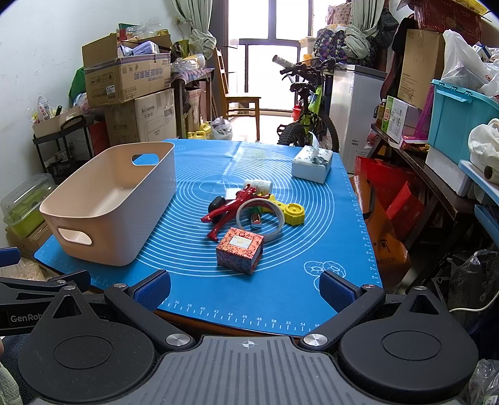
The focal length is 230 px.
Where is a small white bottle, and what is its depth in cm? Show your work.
Pixel: (260, 184)
Edges: (243, 184), (272, 188)
Span in pixels = √((272 − 243)² + (188 − 184)²) = 29 px
True span ≈ 6.3 cm
Depth = focal length × true span ÷ span in pixels = 230 × 6.3 ÷ 29 = 50.0 cm
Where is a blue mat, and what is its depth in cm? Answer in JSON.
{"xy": [200, 249], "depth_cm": 38.4}
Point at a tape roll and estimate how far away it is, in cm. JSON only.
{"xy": [260, 218], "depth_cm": 42.7}
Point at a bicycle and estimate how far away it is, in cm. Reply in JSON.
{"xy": [311, 116], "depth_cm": 109.8}
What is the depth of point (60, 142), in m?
1.02
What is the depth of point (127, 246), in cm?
32.5
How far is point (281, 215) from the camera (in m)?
0.42
